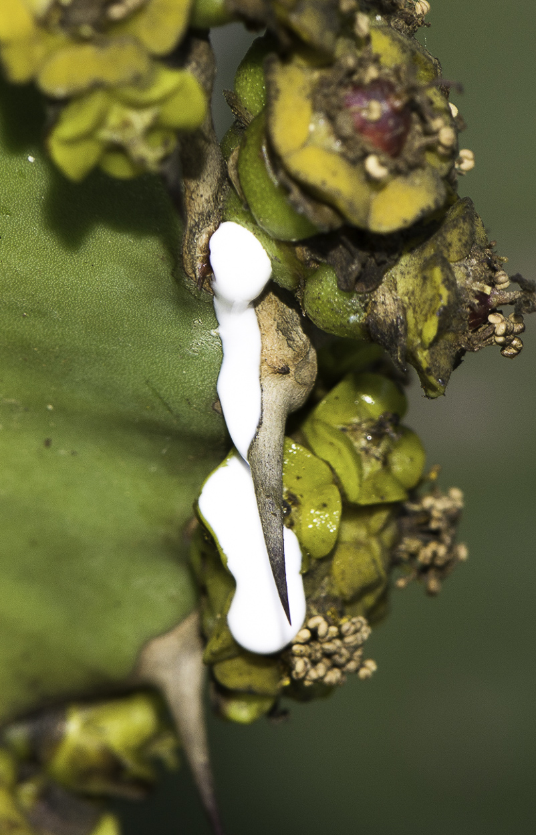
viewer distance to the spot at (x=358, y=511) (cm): 4.3
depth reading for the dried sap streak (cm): 4.1
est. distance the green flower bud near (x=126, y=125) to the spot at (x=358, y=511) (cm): 1.7
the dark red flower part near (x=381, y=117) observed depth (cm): 3.3
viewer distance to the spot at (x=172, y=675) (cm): 4.3
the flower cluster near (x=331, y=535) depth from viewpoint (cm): 4.0
